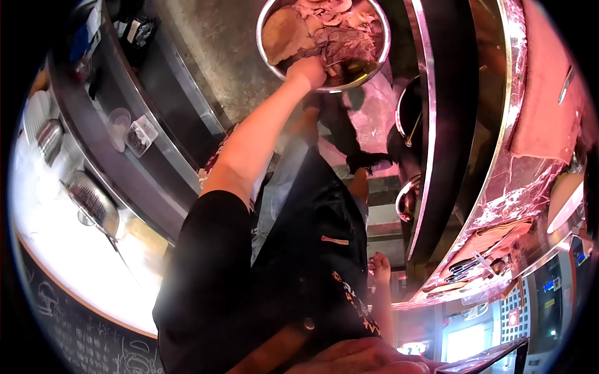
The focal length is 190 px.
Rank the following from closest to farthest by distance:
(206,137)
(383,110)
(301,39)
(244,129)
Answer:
(244,129) → (301,39) → (383,110) → (206,137)

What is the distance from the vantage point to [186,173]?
752mm

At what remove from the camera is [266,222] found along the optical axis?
1.651ft

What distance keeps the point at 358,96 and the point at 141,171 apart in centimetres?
122.7

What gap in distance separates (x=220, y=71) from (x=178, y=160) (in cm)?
52.9

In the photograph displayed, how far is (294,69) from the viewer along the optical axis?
1.206ft

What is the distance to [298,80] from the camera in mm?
355

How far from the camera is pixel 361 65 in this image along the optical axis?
479mm

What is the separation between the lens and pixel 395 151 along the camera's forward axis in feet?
3.362

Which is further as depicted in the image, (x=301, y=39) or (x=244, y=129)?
(x=301, y=39)

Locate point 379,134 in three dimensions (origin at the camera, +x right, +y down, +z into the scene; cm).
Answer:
(41.6, -32.1, 98.7)

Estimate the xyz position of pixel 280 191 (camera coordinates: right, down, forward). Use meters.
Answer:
(-0.065, 0.002, 0.503)

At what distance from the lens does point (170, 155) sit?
0.704 m

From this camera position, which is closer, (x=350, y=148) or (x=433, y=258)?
(x=433, y=258)

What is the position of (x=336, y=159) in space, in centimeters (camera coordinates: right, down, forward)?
(19.7, -20.1, 121.0)

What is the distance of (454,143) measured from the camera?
377 millimetres

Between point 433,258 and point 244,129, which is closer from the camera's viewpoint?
point 244,129

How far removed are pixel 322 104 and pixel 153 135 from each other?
83.9cm

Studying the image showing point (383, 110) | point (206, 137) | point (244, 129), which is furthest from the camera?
point (206, 137)

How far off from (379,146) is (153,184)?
1288mm

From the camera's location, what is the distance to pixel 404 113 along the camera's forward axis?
599mm

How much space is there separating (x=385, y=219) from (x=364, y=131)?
894mm

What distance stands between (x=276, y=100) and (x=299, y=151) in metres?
0.239
